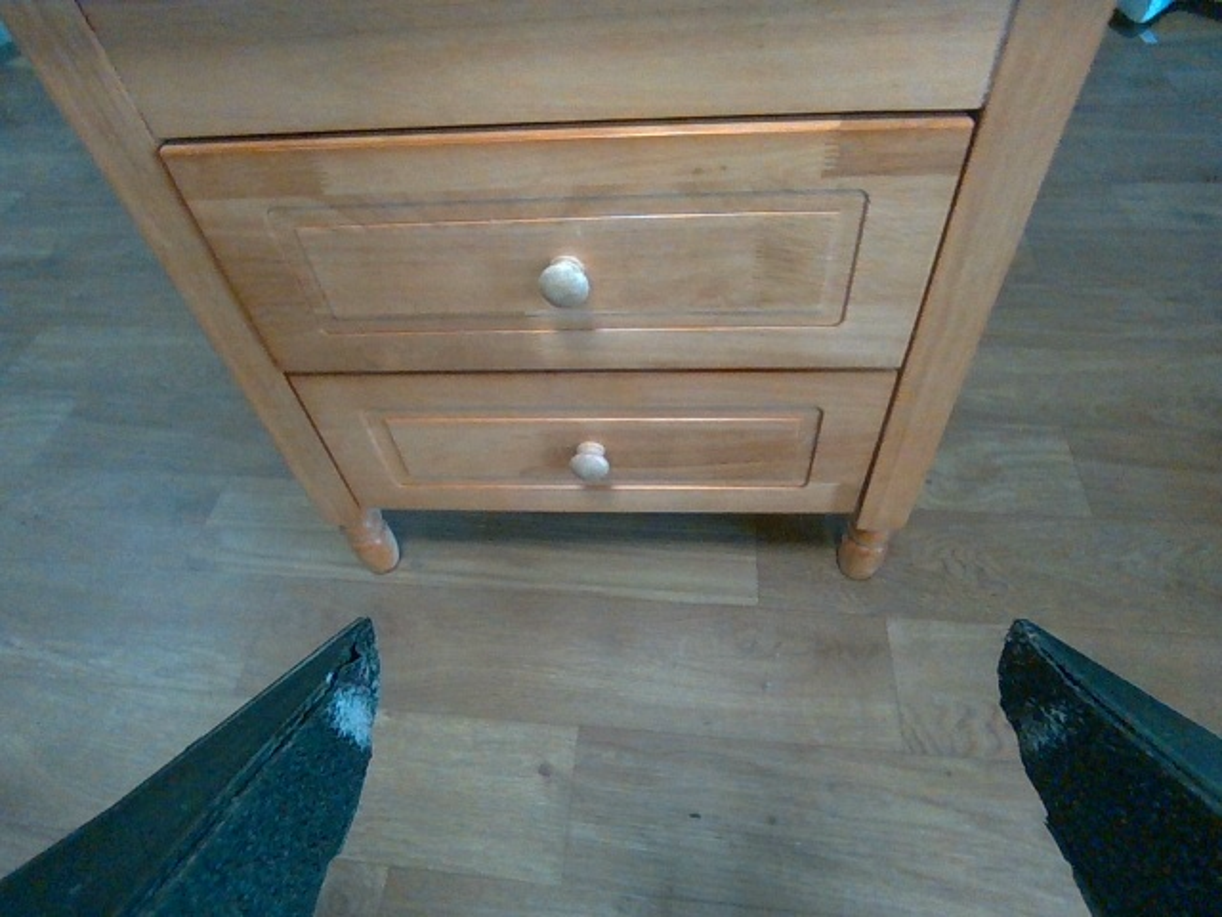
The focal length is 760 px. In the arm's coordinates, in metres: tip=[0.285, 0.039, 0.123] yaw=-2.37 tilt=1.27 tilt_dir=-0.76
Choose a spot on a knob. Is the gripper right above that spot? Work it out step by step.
Knob: pixel (562, 281)
Where the gripper would land: below the image
Offset right in the image ≈ -0.047 m
Offset up in the image ≈ 0.274 m
Image right, in the arm's axes = (cos(yaw), sin(yaw)) = (cos(-2.37), sin(-2.37)) = (-0.717, -0.697)
Image up, in the arm's axes = (-sin(yaw), cos(yaw)) = (0.697, -0.717)
Move = offset right * image right + offset up * image up = -0.047 * (-0.717, -0.697) + 0.274 * (0.697, -0.717) = (0.225, -0.164) m
Goal = tip + move = (0.285, 0.039) + (0.225, -0.164) = (0.510, -0.125) m
Length of the move = sqrt(0.225^2 + (-0.164)^2) = 0.278 m
Lined up (within 0.02 m)? 0.278 >= 0.02, so no
